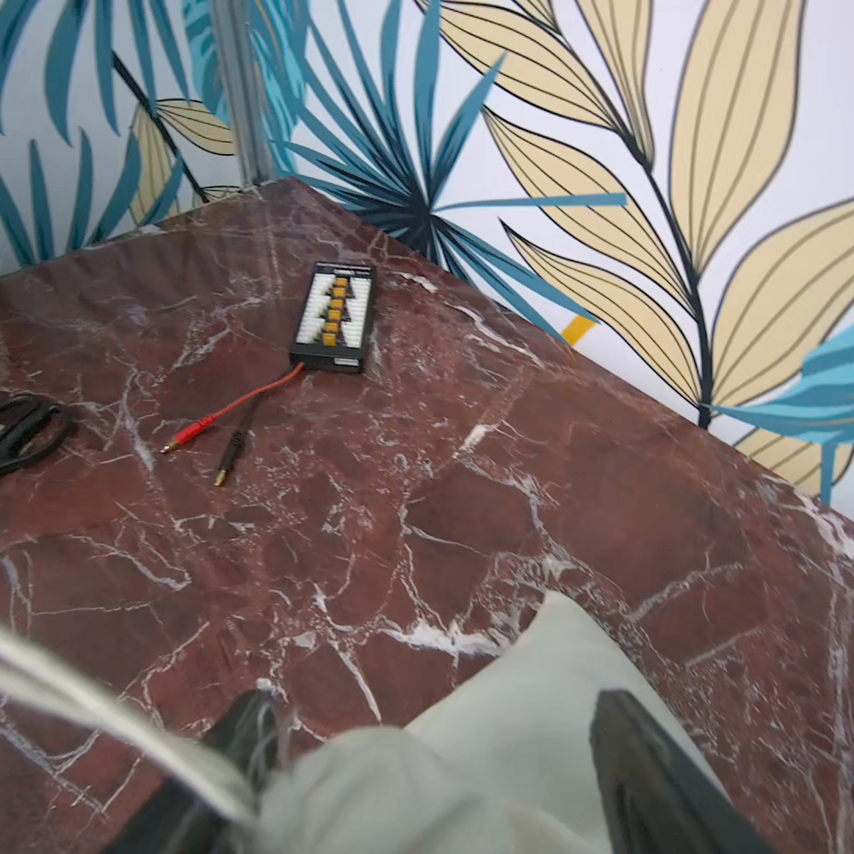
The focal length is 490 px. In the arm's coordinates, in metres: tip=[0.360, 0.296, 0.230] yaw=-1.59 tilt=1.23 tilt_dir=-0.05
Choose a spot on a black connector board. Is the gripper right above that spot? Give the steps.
Black connector board: pixel (335, 322)
Spot straight below the gripper: (390, 853)
Gap right in the picture ~ -0.082 m
Gap up in the picture ~ 0.370 m
Picture right, in the arm's axes = (cos(yaw), sin(yaw)) = (cos(-1.59), sin(-1.59)) = (-0.019, -1.000)
Picture up, in the arm's axes = (-sin(yaw), cos(yaw)) = (1.000, -0.019)
Move = gap right * picture right + gap up * picture up = -0.082 * (-0.019, -1.000) + 0.370 * (1.000, -0.019) = (0.372, 0.075) m
Target = tip + move = (0.360, 0.296) + (0.372, 0.075) = (0.732, 0.371) m
Distance to move = sqrt(0.372**2 + 0.075**2) = 0.379 m
Lined up (within 0.02 m)? 0.379 >= 0.02, so no
